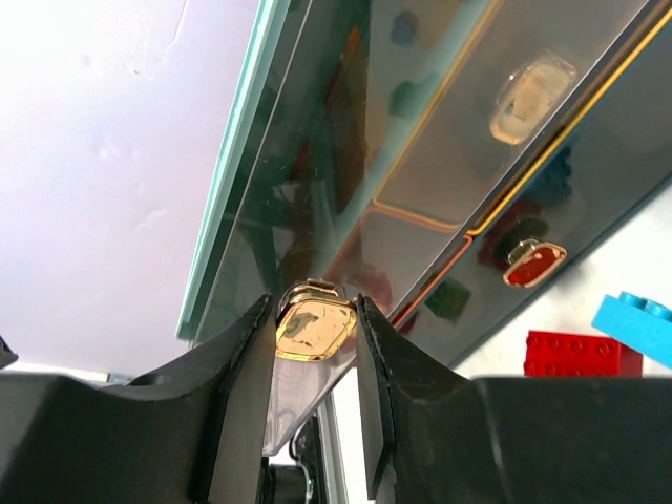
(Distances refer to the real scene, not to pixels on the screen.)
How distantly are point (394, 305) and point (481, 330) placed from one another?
8.4 centimetres

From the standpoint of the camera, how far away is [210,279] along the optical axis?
0.255 metres

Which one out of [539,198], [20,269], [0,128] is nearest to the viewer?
[539,198]

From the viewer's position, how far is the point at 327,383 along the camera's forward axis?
222 millimetres

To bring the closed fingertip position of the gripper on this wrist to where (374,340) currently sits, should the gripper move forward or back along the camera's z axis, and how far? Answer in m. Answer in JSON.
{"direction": "back", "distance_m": 0.050}

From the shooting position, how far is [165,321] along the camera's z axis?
774 millimetres

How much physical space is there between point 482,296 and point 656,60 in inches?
6.40

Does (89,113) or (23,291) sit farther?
(23,291)

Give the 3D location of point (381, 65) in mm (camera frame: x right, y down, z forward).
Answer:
(19, -82, 174)

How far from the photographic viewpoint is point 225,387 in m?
0.071

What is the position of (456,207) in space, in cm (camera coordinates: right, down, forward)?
(6.7, -2.8, 22.9)

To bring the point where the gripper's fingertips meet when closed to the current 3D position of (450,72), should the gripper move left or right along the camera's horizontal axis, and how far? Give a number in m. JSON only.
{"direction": "right", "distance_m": 0.056}

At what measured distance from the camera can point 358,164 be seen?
0.205 meters

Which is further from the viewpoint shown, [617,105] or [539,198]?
[539,198]

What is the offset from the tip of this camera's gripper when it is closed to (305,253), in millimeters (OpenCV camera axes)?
(-12, -19, 97)

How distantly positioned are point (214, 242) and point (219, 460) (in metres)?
0.182

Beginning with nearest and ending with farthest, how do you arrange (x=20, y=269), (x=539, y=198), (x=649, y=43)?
(x=649, y=43) < (x=539, y=198) < (x=20, y=269)

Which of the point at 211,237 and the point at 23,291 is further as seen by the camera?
the point at 23,291

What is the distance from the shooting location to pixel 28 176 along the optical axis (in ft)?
1.872

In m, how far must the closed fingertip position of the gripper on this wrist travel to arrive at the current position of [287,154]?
0.085

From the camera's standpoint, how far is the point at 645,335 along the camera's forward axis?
0.643 feet

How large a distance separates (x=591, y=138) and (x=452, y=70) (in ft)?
0.281

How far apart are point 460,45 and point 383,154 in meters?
0.057

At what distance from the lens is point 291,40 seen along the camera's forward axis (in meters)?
0.163

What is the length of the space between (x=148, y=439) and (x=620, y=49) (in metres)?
0.218

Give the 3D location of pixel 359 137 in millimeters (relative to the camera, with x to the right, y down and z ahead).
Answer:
(11, -58, 195)

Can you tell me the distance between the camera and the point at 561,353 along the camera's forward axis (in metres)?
0.248
